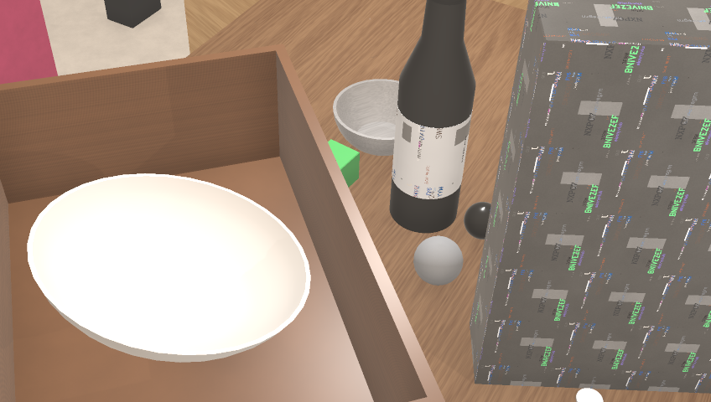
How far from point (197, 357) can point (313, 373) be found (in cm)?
15.2

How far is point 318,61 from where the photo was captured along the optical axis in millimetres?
951

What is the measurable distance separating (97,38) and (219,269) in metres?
2.104

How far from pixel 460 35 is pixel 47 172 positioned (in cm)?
37.2

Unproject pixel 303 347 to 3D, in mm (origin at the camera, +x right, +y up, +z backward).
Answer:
(-39, -110, -665)

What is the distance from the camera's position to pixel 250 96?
772 millimetres

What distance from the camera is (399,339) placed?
1.744ft

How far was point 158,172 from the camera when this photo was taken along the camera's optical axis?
0.797m

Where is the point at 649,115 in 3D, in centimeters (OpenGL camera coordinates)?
(15.9, 4.6, -47.8)

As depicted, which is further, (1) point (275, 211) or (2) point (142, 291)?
(1) point (275, 211)

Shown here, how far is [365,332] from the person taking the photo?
24.32 inches

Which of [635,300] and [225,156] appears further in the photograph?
[225,156]

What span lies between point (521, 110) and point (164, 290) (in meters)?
0.269

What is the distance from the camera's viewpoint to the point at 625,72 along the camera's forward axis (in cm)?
46.0

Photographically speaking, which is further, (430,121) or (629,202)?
(430,121)

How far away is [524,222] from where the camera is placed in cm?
53.5

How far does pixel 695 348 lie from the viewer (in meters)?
0.613
